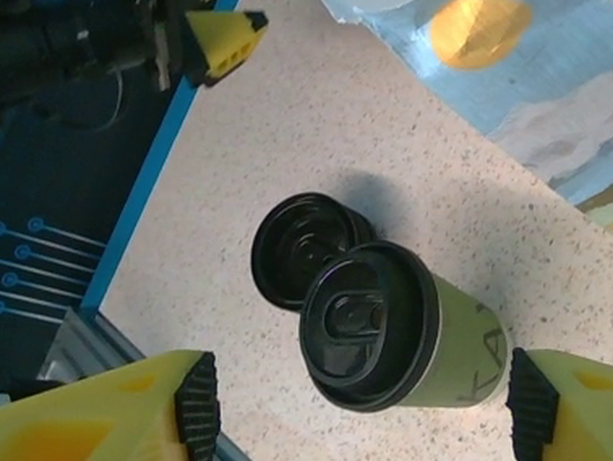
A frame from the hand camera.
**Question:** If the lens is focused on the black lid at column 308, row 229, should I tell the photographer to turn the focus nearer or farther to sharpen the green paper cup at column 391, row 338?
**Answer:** nearer

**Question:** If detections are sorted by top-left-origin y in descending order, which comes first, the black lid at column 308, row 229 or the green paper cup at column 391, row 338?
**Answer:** the green paper cup

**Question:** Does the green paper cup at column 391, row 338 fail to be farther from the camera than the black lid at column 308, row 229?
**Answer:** yes

